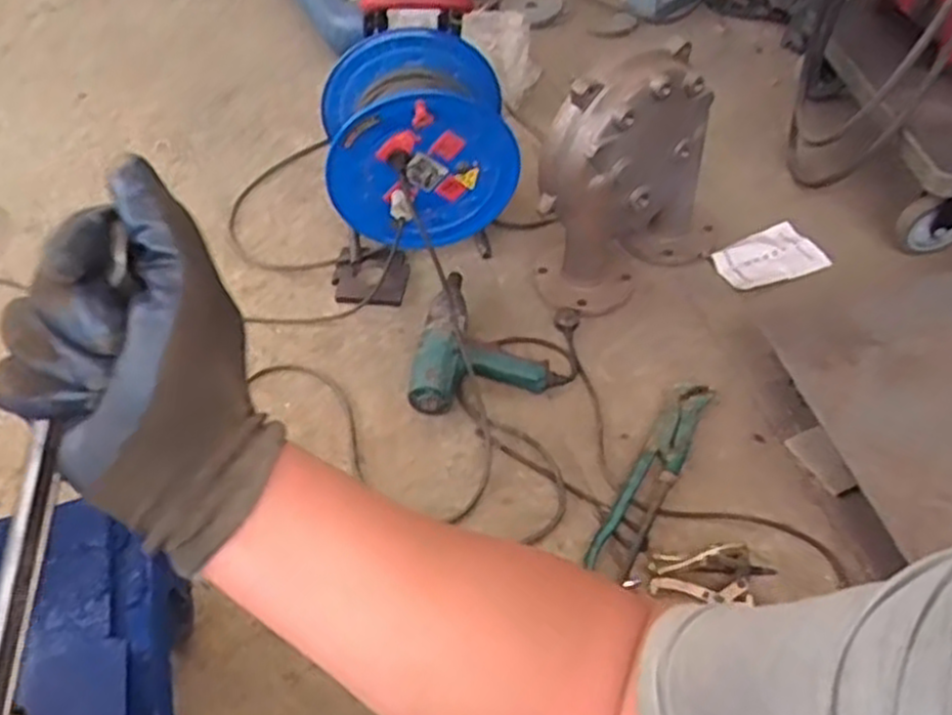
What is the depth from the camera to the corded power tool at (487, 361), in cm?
126.6
